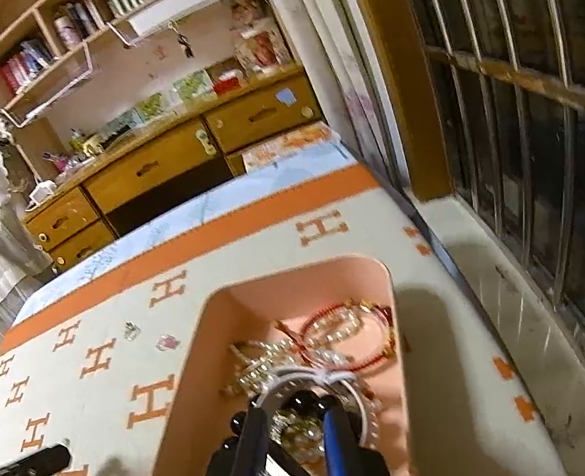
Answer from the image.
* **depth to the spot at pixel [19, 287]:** 1226 millimeters.
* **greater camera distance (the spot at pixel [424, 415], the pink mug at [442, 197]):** Not in view.
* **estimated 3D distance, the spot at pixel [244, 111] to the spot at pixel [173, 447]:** 1070 millimeters.
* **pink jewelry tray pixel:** [197, 390]
